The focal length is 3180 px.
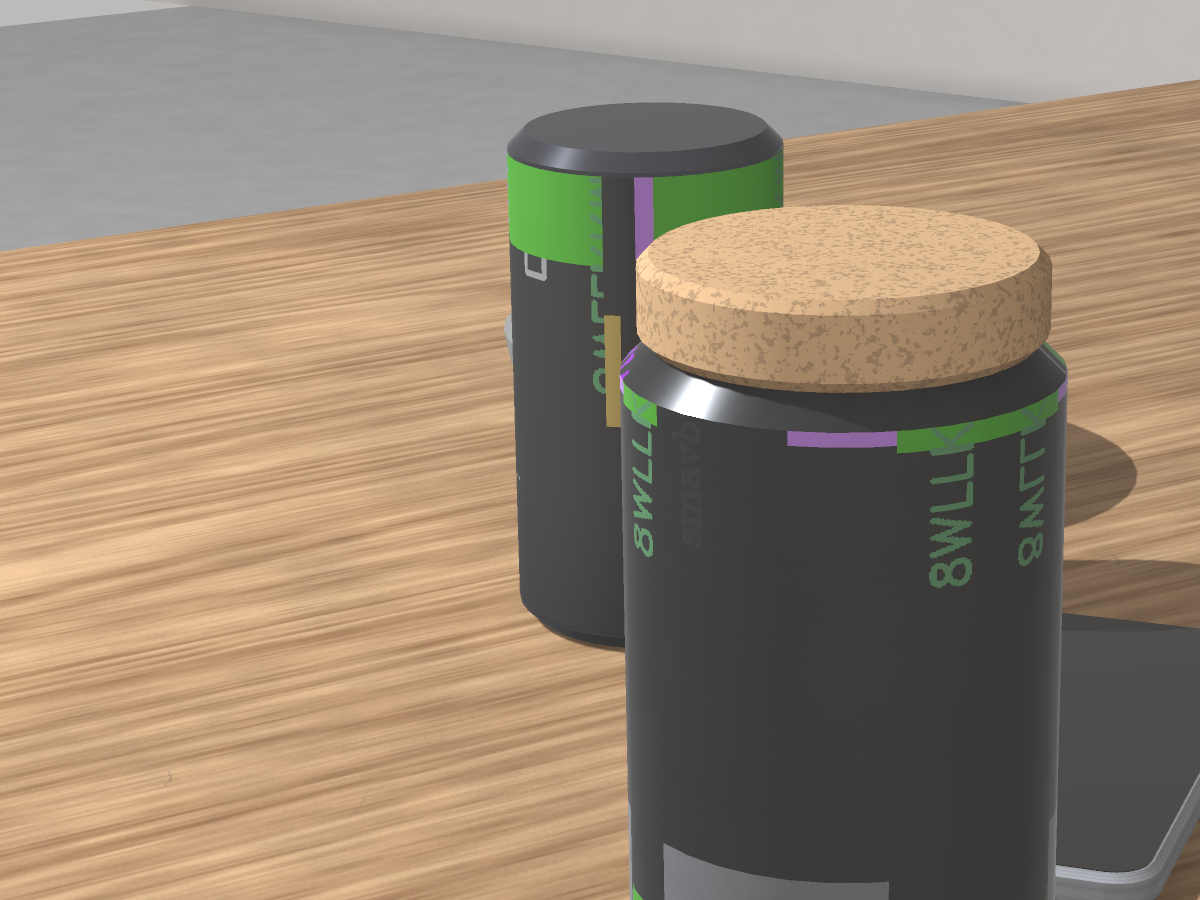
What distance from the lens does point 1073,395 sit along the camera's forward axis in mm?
963

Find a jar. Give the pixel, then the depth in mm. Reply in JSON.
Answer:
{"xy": [843, 559], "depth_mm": 500}

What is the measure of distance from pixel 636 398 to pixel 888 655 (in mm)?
58

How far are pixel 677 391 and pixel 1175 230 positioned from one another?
684 millimetres

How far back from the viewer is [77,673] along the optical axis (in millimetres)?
760

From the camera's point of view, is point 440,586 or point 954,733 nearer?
point 954,733

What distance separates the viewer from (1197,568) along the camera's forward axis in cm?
81.4

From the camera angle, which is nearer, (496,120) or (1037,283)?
(1037,283)

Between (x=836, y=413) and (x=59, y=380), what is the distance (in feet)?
1.795

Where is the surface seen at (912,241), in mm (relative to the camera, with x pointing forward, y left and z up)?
(527, -52, 35)

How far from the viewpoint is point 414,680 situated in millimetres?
752

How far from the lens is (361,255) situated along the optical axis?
1.149m

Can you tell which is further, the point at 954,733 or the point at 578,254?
the point at 578,254

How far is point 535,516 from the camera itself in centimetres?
77.0

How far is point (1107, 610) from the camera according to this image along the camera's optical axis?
0.787 meters

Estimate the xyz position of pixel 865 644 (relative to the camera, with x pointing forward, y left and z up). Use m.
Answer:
(0.504, -0.042, -0.031)

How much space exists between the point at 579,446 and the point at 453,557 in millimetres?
92

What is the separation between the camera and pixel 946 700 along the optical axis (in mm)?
510
